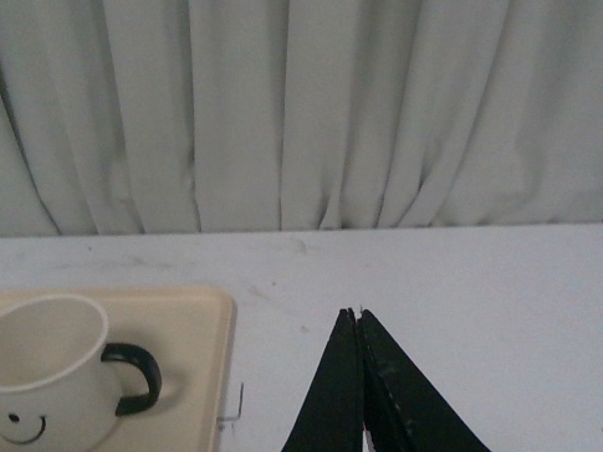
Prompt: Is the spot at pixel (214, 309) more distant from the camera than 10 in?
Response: yes

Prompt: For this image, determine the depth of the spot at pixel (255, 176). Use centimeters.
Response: 56.2 cm

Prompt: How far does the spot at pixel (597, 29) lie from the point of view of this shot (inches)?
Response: 18.6 in

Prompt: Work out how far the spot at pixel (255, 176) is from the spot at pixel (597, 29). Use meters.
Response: 0.376 m

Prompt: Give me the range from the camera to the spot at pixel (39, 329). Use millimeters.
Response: 370 mm

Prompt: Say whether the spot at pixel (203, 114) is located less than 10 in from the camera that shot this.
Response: no

